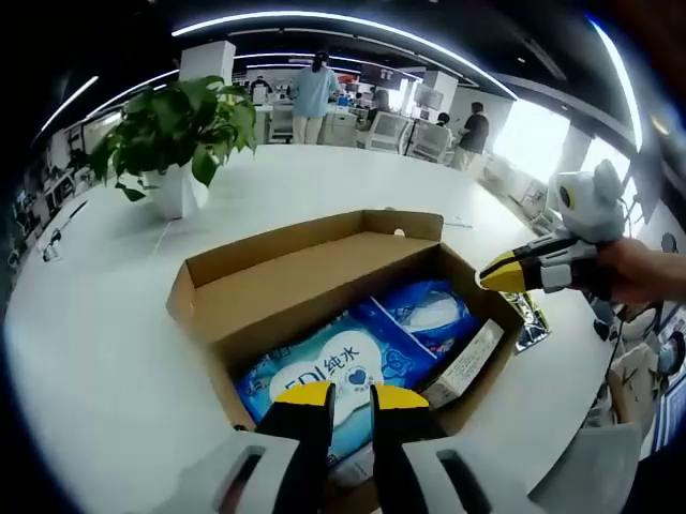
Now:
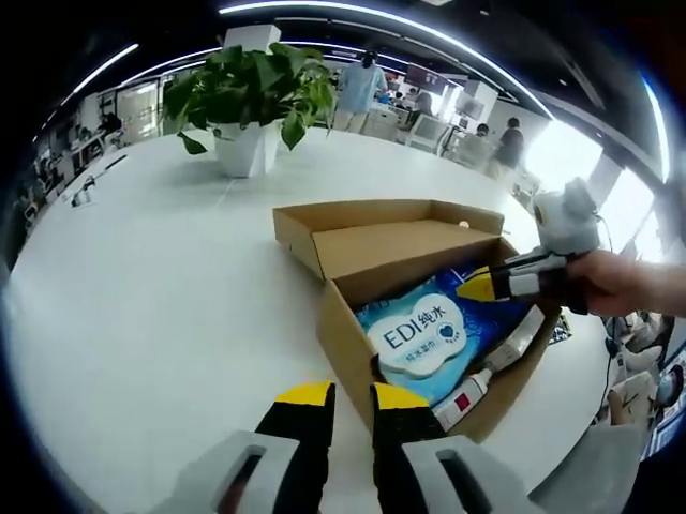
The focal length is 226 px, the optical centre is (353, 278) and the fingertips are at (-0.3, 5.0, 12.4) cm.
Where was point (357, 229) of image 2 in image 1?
[262, 266]
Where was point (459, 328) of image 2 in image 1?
[374, 371]
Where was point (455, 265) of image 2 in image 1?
[377, 290]
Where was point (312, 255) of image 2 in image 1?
[190, 318]
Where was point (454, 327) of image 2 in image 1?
[367, 370]
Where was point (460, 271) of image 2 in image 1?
[381, 298]
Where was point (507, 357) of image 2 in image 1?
[450, 390]
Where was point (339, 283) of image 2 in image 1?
[220, 345]
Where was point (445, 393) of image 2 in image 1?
[352, 449]
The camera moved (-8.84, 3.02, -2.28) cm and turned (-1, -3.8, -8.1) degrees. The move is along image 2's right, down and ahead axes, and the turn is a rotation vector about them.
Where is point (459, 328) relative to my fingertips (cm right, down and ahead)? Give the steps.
In image 1: (374, 371)
Lens distortion: too large to triangulate
Estimated depth ≈ 20.9 cm
Right of the camera ≈ 10.8 cm
Down from the camera ≈ 5.0 cm
From the fingertips = (right, down, depth) - fingertips = (10.8, 5.0, 20.9) - (-0.3, 5.0, 12.4) = (11.1, 0.0, 8.5) cm
Would closing now pinch that exact spot? no
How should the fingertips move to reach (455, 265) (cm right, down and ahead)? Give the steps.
In image 1: (377, 290)
Lens distortion: too large to triangulate
Estimated depth ≈ 26.2 cm
Right of the camera ≈ 12.6 cm
Down from the camera ≈ -1.7 cm
From the fingertips = (right, down, depth) - fingertips = (12.6, -1.7, 26.2) - (-0.3, 5.0, 12.4) = (12.9, -6.7, 13.8) cm
Would closing now pinch that exact spot? no
